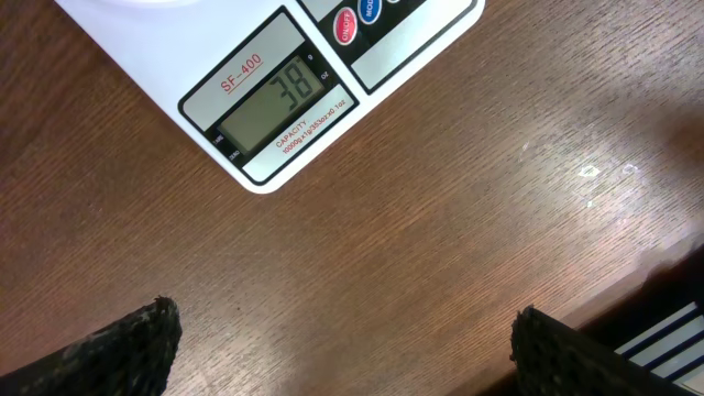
Would you say the scale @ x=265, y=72 is left or right of the gripper?

left

Would the gripper still be short of the scale after advancing 7.2 centimetres in the direction it points?

Yes

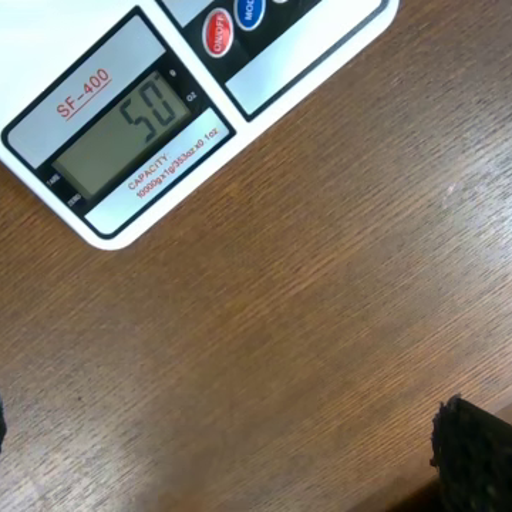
Would you say the scale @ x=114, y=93 is left or right of the gripper?

left

Would the gripper still be short of the scale after advancing 24 centimetres in the direction it points?

No

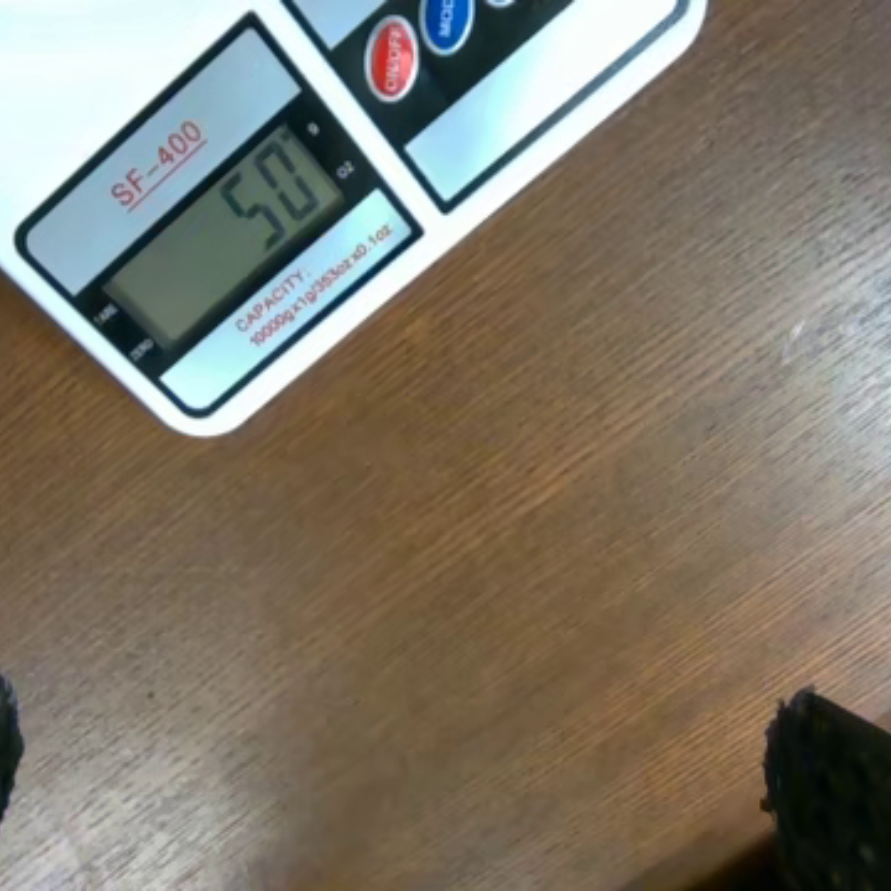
Would you say the scale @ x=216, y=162 is left or right of the gripper?

left

Would the gripper still be short of the scale after advancing 20 centimetres in the direction it points?

No

